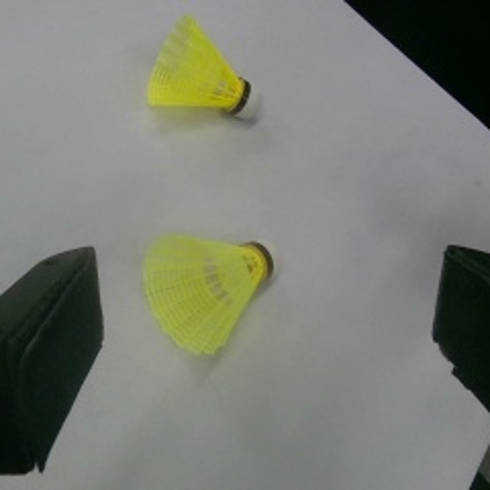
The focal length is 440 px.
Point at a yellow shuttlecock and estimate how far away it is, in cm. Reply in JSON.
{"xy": [205, 274], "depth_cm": 23.8}
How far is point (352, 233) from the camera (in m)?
0.329
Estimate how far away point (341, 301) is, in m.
0.298
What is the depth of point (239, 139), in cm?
33.5
